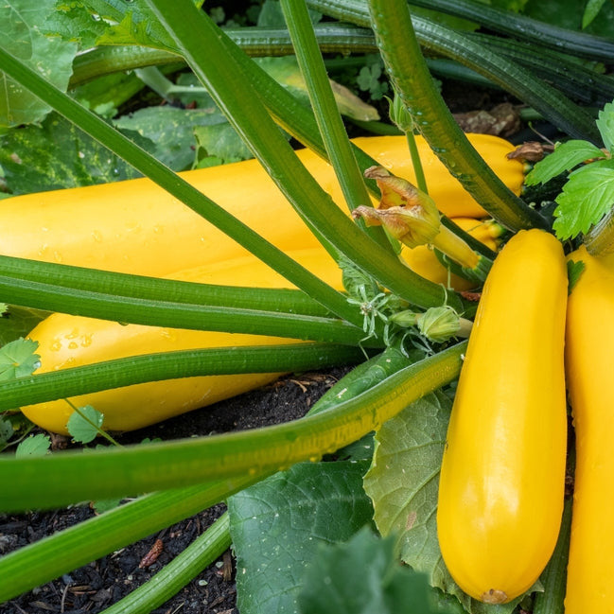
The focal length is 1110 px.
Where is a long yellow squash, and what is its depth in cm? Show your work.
Pixel: (508, 429)
Endpoints: (488, 602), (531, 230)
Size in pixels = √((531 − 488)² + (602 − 230)²) = 374 px
Physical size ≈ 18.8 cm
Depth = focal length × physical size / size in pixels = 1110 × 18.8 / 374 = 55.8 cm
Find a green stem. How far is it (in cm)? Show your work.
Pixel: (416, 162)
Endpoints: (408, 131), (425, 193)
Size in pixels = √((425 − 408)² + (193 − 131)²) = 64 px
Physical size ≈ 3.8 cm
Depth = focal length × physical size / size in pixels = 1110 × 3.8 / 64 = 65.9 cm
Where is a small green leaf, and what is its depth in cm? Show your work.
Pixel: (562, 161)
Endpoints: (524, 182), (593, 145)
Size in pixels = √((593 − 524)² + (182 − 145)²) = 78 px
Physical size ≈ 4.2 cm
Depth = focal length × physical size / size in pixels = 1110 × 4.2 / 78 = 59.8 cm
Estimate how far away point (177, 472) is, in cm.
43.6
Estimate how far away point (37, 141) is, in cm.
78.4
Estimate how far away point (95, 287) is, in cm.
59.5
